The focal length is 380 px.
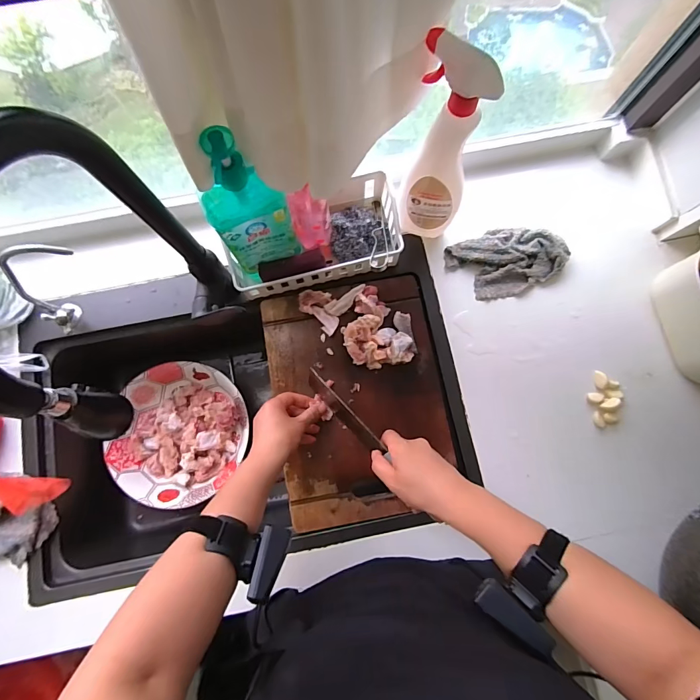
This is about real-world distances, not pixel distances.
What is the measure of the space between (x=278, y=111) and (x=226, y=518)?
0.382m

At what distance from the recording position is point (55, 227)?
2.137 ft

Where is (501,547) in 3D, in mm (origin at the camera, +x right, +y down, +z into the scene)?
(151, 198, 380)

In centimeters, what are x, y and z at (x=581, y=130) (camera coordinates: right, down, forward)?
(40.5, -38.6, 66.7)

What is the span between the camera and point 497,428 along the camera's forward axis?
0.593 metres

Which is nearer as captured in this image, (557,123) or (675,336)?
(675,336)

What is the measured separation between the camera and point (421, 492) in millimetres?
431

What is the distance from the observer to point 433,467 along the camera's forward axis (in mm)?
448

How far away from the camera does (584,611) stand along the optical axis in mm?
331

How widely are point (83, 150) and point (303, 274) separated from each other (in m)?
0.331

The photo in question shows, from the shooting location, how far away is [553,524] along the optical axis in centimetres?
56.8

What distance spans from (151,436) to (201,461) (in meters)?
0.112

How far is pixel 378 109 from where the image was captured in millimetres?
397

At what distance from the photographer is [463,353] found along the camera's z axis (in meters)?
0.612

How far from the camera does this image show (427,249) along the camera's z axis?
2.124 feet

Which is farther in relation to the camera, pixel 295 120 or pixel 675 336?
pixel 675 336

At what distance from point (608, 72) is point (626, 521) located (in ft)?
2.335

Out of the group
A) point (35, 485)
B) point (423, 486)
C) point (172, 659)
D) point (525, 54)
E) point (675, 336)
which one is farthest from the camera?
point (525, 54)

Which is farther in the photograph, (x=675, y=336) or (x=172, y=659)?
(x=675, y=336)

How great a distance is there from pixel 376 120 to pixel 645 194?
527 millimetres

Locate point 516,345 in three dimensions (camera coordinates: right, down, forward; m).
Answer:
(0.269, -0.008, 0.613)

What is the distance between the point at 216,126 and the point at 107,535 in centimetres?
68.9

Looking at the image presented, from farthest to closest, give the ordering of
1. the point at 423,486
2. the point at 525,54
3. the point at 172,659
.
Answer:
1. the point at 525,54
2. the point at 423,486
3. the point at 172,659
